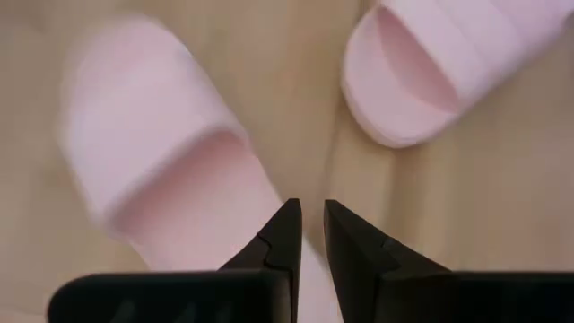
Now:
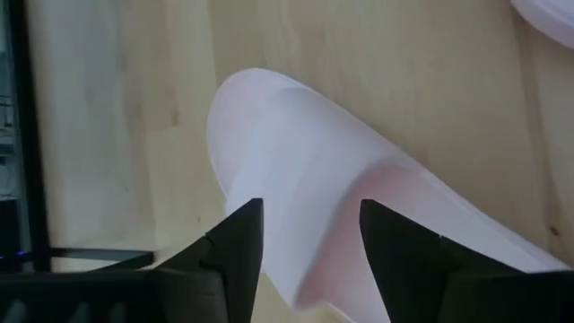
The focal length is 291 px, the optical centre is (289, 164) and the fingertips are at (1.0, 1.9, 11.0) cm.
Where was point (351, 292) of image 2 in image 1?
[161, 244]
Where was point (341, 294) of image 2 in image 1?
[149, 242]
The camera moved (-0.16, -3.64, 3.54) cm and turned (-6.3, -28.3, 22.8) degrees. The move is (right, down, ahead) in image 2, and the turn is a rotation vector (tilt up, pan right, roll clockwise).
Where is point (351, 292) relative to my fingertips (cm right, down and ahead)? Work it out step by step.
Match in image 1: (161, 244)
Lens distortion: small
With the camera's turn undone = (161, 244) rotated by (6.3, 28.3, -22.8) degrees = (341, 219)
Disparity in y = 219 - 292 = -73 px
Pixels from centre = 219 - 164 = 55 px
Depth = (focal length * move down - pixels from centre * move ahead) / disparity = (291 * (-3.64) - 55 * 3.54) / (-73) = (-1059.24 - 194.7) / (-73) = -1253.94 / (-73) = 17.2 cm
Right of the camera = (x - centre x) * depth / focal length = (351 - 289) * 17.2 / 291 = 3.7 cm
Down from the camera = (y - centre y) * depth / focal length = (292 - 164) * 17.2 / 291 = 7.6 cm
From the fingertips = (right, down, depth) - fingertips = (3.7, 7.6, 17.2) - (1.0, 1.9, 11.0) = (2.7, 5.7, 6.2) cm
Between the fingers? no
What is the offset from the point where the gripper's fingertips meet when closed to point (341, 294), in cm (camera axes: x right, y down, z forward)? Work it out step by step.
Match in image 1: (149, 242)
Lens distortion: small
With the camera's turn undone = (149, 242) rotated by (6.3, 28.3, -22.8) degrees = (330, 220)
Disparity in y = 220 - 294 = -74 px
Pixels from centre = 220 - 164 = 56 px
Depth = (focal length * move down - pixels from centre * move ahead) / disparity = (291 * (-3.64) - 56 * 3.54) / (-74) = (-1059.24 - 198.24) / (-74) = -1257.48 / (-74) = 17.0 cm
Right of the camera = (x - centre x) * depth / focal length = (341 - 289) * 17.0 / 291 = 3.0 cm
Down from the camera = (y - centre y) * depth / focal length = (294 - 164) * 17.0 / 291 = 7.6 cm
From the fingertips = (right, down, depth) - fingertips = (3.0, 7.6, 17.0) - (1.0, 1.9, 11.0) = (2.0, 5.7, 6.0) cm
Between the fingers? no
